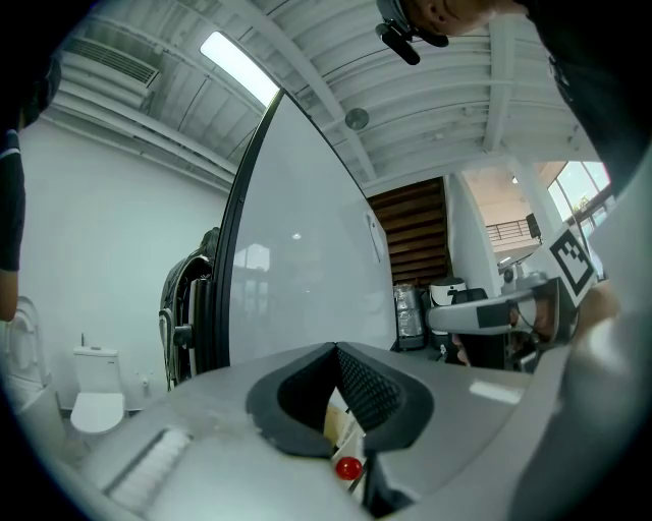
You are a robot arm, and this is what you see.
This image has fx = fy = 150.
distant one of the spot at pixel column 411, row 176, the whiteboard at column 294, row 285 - the spot at pixel column 411, row 176
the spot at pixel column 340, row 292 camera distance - 40.7cm
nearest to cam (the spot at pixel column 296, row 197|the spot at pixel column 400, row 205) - the spot at pixel column 296, row 197
